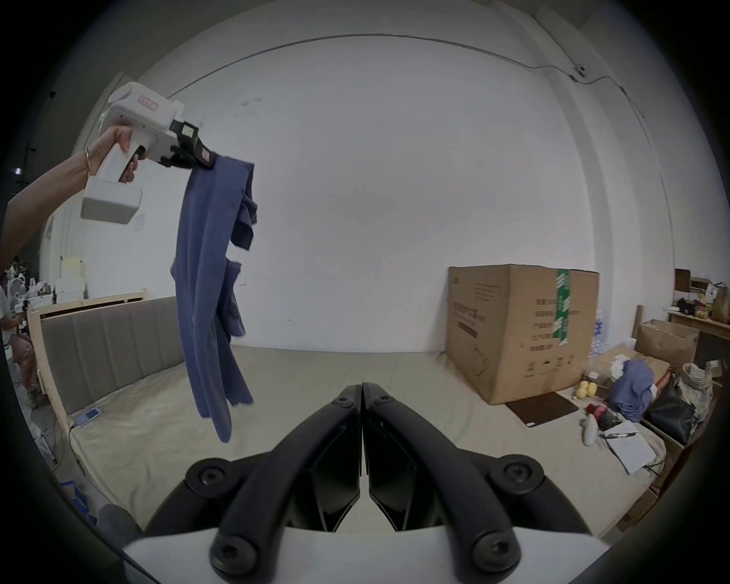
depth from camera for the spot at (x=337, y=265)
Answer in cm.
119.2cm
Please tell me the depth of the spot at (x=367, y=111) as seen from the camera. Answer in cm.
108.0cm
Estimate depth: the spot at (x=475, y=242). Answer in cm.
113.4cm
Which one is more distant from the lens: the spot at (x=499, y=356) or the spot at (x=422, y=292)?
The spot at (x=422, y=292)
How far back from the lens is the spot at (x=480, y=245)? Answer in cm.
113.4cm
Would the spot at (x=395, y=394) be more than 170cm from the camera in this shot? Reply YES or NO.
NO
